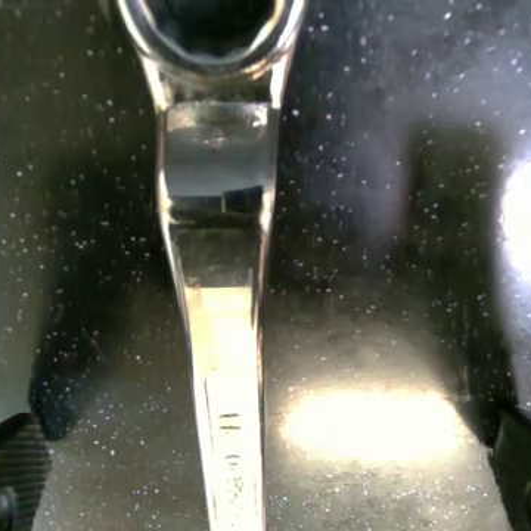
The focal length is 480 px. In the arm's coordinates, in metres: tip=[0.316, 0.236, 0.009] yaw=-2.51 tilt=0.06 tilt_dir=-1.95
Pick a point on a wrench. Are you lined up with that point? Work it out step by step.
Wrench: at (216, 235)
Going straight down, the gripper lands at: (258, 444)
Gap right in the image: about -0.006 m
Gap up in the image: about 0.046 m
Image right, in the arm's axes = (cos(yaw), sin(yaw)) = (cos(-2.51), sin(-2.51)) = (-0.807, -0.590)
Image up, in the arm's axes = (-sin(yaw), cos(yaw)) = (0.590, -0.807)
Move = gap right * image right + gap up * image up = -0.006 * (-0.807, -0.590) + 0.046 * (0.590, -0.807) = (0.032, -0.034) m
Goal = tip + move = (0.316, 0.236) + (0.032, -0.034) = (0.348, 0.202) m
Length of the move = sqrt(0.032^2 + (-0.034)^2) = 0.047 m
Lined up (within 0.02 m)? 0.047 >= 0.02, so no
